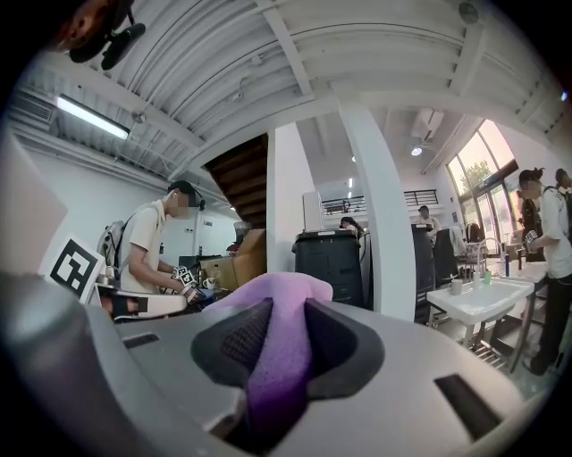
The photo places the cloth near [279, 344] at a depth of 9.0 cm.
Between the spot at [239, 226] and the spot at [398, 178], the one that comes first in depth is the spot at [398, 178].
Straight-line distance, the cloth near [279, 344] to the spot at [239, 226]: 255.2 cm.
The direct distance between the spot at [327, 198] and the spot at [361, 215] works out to 175.5 cm.
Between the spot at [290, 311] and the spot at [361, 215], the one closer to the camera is the spot at [290, 311].
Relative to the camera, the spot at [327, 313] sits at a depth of 7.9 cm.
